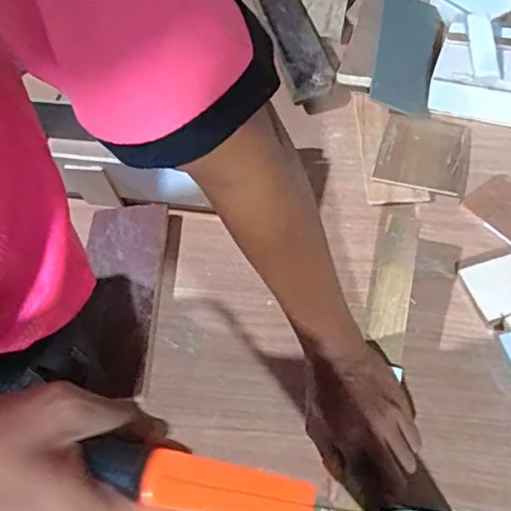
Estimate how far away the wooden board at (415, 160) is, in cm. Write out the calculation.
Edges: (378, 148), (470, 165)
Actual size ~ 11.7 cm
Apparent size = sqrt((470 - 378)**2 + (165 - 148)**2) = 94 px
Focal length ~ 560 px
Depth = focal length * actual size / apparent size = 560 * 11.7 / 94 = 69.7 cm
